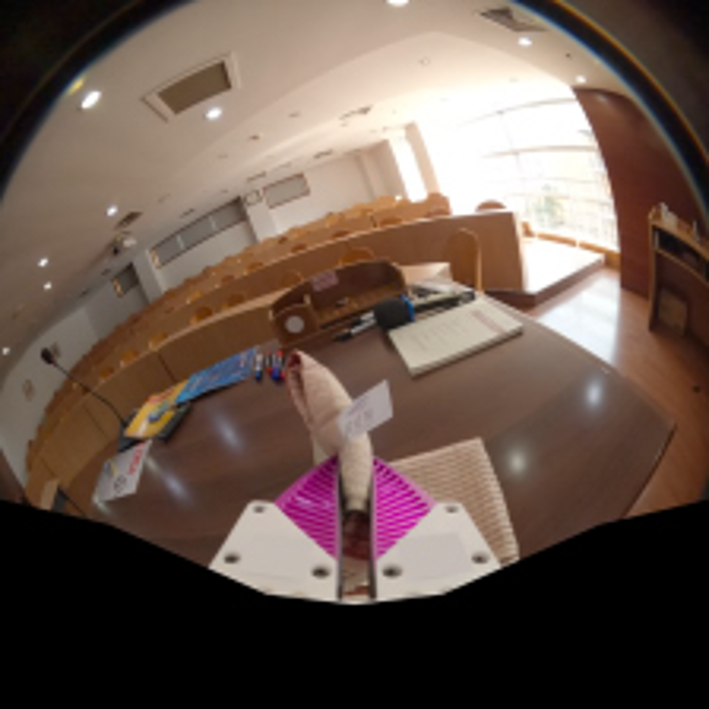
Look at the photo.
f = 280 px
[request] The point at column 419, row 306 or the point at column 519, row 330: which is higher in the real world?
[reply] the point at column 419, row 306
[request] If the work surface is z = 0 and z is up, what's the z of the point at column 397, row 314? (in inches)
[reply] around 1.1 inches
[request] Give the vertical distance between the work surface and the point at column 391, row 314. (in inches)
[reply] around 1.2 inches
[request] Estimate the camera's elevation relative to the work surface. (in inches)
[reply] around 12.0 inches
